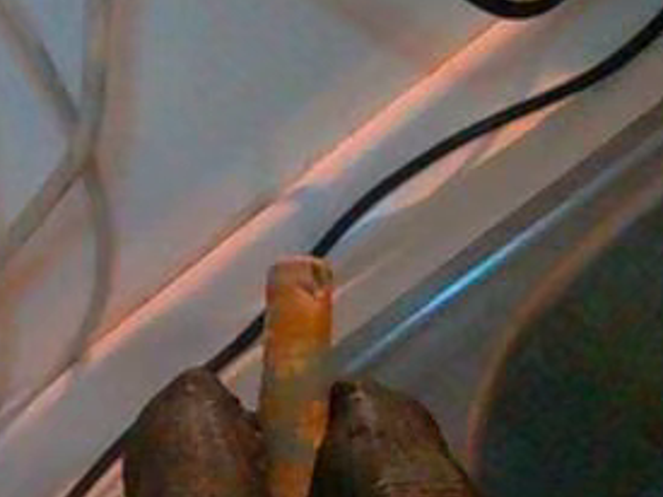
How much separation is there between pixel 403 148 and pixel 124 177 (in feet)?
0.37

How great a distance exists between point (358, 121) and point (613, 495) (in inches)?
7.00

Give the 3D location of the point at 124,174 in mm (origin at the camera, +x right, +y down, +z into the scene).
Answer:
(-84, -29, 392)

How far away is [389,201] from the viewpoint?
41.0cm

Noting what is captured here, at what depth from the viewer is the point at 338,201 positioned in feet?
1.35

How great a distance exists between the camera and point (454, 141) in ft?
1.34

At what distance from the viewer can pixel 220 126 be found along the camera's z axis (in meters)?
0.40

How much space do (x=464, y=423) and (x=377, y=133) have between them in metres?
0.15

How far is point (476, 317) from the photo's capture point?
332mm

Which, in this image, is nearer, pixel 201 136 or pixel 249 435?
pixel 249 435

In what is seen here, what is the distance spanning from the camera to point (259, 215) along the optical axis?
411 millimetres

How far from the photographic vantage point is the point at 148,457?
0.272 feet

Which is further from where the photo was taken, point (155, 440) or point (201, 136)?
point (201, 136)

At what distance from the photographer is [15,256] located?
0.39 m

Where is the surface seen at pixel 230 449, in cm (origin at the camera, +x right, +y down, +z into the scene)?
(-0.9, 1.8, 8.3)

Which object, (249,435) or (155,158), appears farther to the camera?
(155,158)

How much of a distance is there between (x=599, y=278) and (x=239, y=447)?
0.27 m

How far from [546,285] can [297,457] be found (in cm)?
25.5

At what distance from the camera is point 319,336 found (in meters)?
0.10

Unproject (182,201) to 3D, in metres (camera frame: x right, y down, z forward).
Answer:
(-0.062, -0.019, 0.404)
